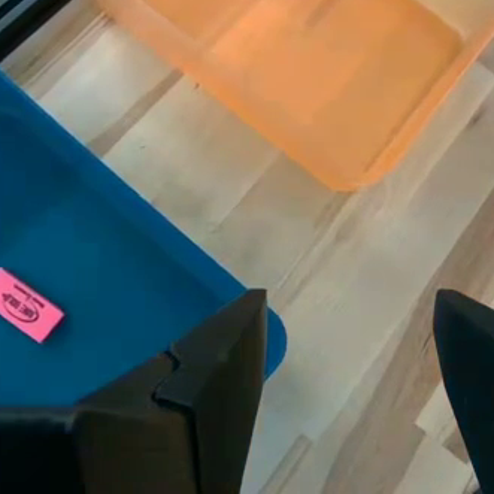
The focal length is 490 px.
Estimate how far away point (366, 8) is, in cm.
37.2
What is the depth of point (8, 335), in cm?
28.6
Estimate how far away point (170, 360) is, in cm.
7.1
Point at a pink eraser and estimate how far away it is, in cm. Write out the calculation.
Position in the image: (21, 305)
Endpoints: (9, 321), (32, 288)
Apparent size = √((32 - 9)² + (321 - 288)²) = 40 px
Actual size ≈ 2.2 cm
Depth = focal length × actual size / apparent size = 490 × 2.2 / 40 = 26.9 cm
